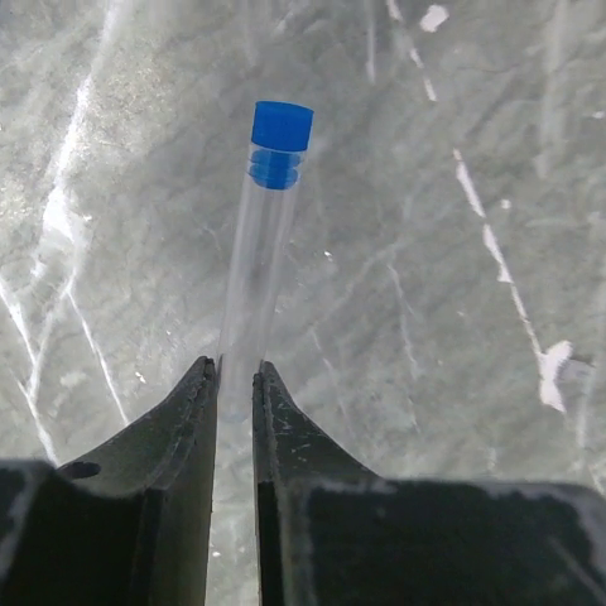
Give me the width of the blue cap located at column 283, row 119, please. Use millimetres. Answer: The breadth of the blue cap located at column 283, row 119 is about 12 millimetres.
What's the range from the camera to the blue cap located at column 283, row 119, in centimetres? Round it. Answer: The depth of the blue cap located at column 283, row 119 is 11 centimetres.
